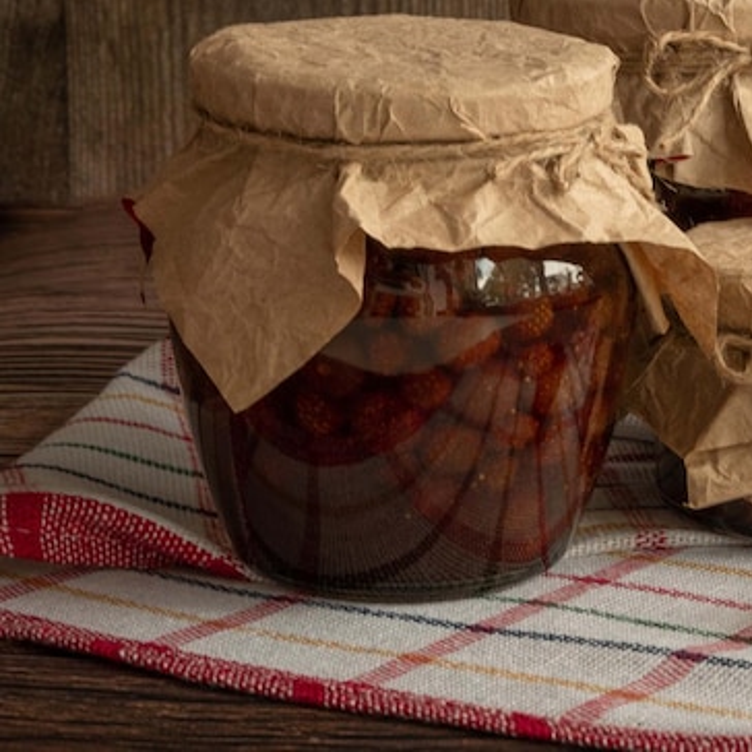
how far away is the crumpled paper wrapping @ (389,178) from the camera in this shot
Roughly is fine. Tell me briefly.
69 cm from the camera.

